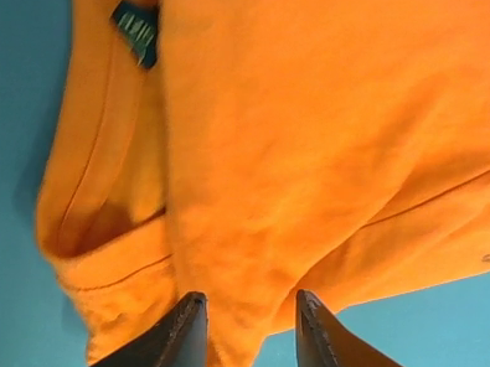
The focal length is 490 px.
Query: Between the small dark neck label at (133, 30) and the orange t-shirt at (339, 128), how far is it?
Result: 8.0 cm
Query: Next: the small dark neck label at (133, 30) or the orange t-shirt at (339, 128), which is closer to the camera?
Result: the small dark neck label
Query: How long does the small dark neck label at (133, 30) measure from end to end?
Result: 1.4 cm
